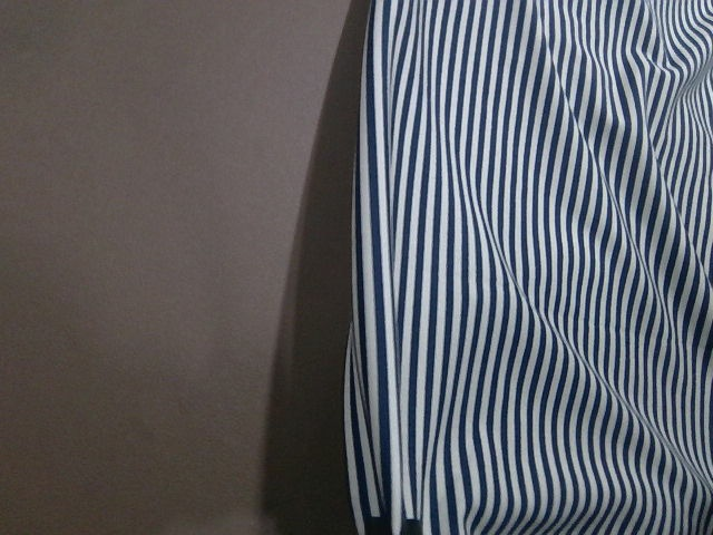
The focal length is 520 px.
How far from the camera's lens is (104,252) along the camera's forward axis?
0.162 metres

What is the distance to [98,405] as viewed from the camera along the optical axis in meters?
0.154

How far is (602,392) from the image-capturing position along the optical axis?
0.748 ft

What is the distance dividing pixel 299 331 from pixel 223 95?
0.292ft

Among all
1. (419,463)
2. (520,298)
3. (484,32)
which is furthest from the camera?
(484,32)

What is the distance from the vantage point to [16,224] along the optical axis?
6.04 inches

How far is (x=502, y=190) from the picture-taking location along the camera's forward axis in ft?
0.761

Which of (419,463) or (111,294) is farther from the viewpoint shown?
(419,463)

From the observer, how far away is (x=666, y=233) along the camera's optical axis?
0.261m

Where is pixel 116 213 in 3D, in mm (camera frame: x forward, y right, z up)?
(165, -77, 18)

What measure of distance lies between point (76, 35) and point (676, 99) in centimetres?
29.3

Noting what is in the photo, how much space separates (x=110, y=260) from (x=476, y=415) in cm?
14.5

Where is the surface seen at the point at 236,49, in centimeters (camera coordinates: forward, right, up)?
(19.1, -4.4, 8.2)

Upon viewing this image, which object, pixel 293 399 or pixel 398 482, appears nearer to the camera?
pixel 398 482

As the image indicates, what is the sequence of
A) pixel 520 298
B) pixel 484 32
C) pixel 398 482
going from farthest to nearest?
pixel 484 32 > pixel 520 298 > pixel 398 482

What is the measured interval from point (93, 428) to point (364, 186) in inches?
4.46

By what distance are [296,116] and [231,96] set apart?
25 mm

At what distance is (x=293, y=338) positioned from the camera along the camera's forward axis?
18.2 centimetres

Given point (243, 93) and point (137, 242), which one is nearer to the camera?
point (137, 242)

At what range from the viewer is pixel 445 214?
21.4 centimetres

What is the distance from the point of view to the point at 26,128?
0.159 metres

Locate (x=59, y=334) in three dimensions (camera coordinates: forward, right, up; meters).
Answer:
(0.153, -0.088, -0.019)

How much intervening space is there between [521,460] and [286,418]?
99 mm
